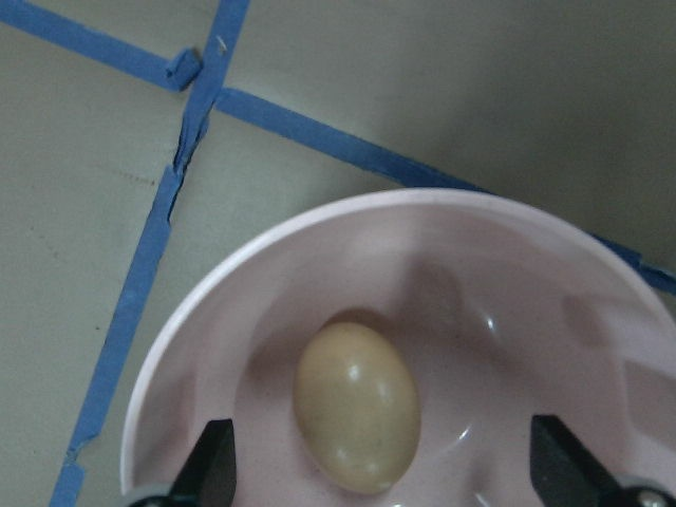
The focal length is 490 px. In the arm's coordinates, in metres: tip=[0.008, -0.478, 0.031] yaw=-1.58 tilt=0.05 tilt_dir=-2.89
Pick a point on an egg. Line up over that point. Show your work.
Egg: at (355, 393)
Where the gripper would land: (378, 430)
Error right in the picture ≈ -0.008 m
Error up in the picture ≈ 0.013 m
Picture right, in the arm's axes = (cos(yaw), sin(yaw)) = (cos(-1.58), sin(-1.58)) = (-0.009, -1.000)
Picture up, in the arm's axes = (-sin(yaw), cos(yaw)) = (1.000, -0.009)
Move = error right × picture right + error up × picture up = -0.008 × (-0.009, -1.000) + 0.013 × (1.000, -0.009) = (0.013, 0.008) m
Goal = tip + move = (0.008, -0.478) + (0.013, 0.008) = (0.021, -0.470) m
Distance to move = √(0.013² + 0.008²) = 0.015 m
Lined up before moving (within 0.02 m)? 0.015 < 0.02, so yes
